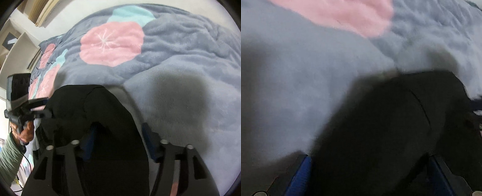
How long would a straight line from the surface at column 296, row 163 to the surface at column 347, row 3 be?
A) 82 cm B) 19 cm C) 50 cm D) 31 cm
B
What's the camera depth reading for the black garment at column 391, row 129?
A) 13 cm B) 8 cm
A
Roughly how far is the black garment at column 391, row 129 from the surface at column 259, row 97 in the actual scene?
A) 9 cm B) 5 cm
A
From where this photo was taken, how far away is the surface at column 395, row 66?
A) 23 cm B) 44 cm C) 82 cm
A
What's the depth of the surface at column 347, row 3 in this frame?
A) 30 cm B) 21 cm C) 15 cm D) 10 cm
B
